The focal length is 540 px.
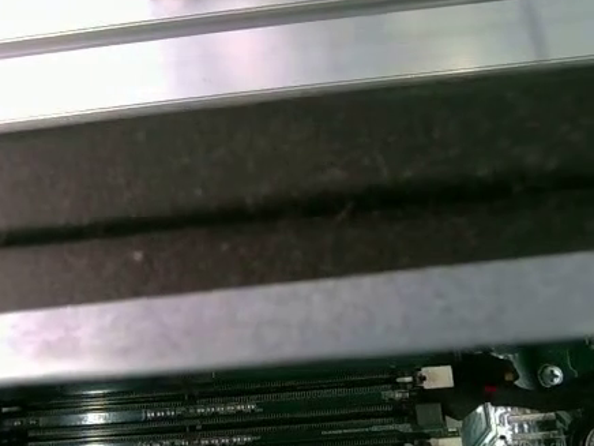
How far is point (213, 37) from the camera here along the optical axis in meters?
0.241

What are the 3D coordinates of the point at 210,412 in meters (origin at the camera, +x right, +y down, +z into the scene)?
(-0.029, 0.063, 0.173)

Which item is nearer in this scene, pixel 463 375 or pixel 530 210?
pixel 530 210

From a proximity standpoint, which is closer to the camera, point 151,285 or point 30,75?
point 151,285

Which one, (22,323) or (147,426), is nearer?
(22,323)

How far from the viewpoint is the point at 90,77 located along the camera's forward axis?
237mm

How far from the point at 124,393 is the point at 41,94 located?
140 mm

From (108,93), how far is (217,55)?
0.166 ft

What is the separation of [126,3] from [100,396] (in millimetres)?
172

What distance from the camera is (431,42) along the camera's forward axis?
240 millimetres

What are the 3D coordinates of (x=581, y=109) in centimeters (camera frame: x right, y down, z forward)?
(1.9, -0.8, 3.8)

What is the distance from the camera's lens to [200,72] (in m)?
0.237

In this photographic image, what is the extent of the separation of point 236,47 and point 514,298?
22.3cm

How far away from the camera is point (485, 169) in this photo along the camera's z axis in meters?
0.037

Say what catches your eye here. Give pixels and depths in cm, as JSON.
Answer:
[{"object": "case wall", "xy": [258, 207], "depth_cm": 3.7}]

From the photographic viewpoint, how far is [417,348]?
0.036 meters

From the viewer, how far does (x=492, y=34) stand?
240mm

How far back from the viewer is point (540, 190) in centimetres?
3.8
